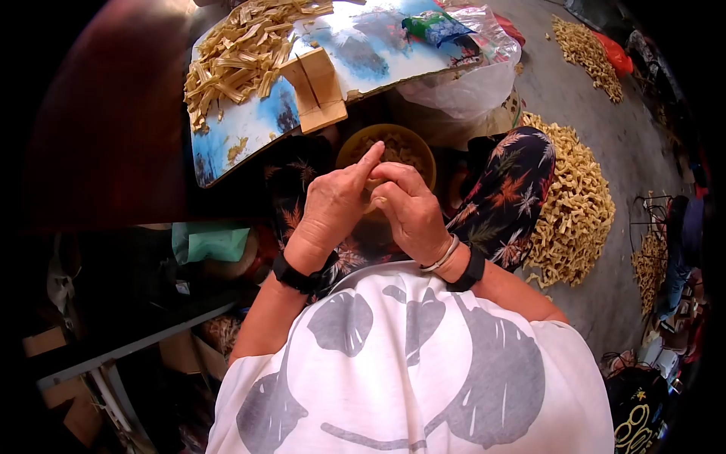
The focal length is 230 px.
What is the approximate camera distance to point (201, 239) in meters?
0.555

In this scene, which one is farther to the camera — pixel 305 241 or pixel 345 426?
pixel 305 241

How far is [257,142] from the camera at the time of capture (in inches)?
13.40

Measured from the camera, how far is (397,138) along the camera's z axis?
559 millimetres

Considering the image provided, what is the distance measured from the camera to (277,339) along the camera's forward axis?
0.882 ft

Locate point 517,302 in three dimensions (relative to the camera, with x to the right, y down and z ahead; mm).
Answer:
(205, 73, 254)

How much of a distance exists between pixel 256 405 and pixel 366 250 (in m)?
0.348

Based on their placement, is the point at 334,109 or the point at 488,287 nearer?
the point at 488,287

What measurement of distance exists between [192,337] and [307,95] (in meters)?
0.750

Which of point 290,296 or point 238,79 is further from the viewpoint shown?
point 238,79

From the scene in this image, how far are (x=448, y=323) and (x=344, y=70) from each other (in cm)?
39.3

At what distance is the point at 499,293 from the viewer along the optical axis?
0.265 metres

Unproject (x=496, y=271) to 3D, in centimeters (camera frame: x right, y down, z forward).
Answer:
(17.9, 3.3, 27.6)

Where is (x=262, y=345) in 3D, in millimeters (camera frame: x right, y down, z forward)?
(-132, 129, 267)

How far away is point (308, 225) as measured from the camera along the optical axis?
27.5 cm

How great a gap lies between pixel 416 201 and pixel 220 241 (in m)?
0.632

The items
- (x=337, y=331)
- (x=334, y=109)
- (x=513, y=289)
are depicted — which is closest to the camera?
(x=337, y=331)

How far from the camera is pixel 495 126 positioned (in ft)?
1.708

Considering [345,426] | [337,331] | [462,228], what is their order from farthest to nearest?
1. [462,228]
2. [337,331]
3. [345,426]

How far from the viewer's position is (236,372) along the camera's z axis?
0.711ft

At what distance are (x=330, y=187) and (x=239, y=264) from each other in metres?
0.668

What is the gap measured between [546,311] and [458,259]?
6.24 inches

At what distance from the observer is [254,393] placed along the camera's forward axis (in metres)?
0.189
